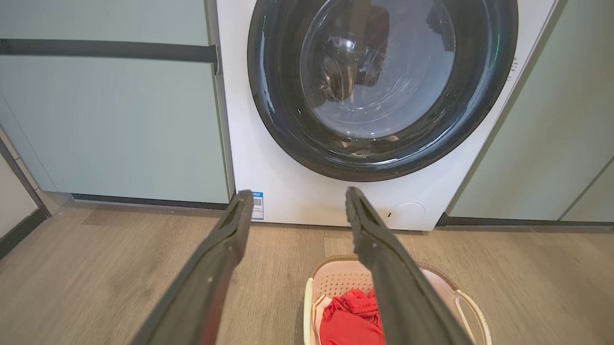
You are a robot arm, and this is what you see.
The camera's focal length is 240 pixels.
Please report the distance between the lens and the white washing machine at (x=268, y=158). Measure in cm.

56.6 centimetres

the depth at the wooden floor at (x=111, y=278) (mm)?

555 millimetres

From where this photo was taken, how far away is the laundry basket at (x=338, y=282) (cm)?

51.3 centimetres

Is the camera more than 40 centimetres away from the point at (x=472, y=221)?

yes

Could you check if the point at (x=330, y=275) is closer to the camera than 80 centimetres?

yes

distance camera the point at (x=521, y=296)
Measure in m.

0.595 metres

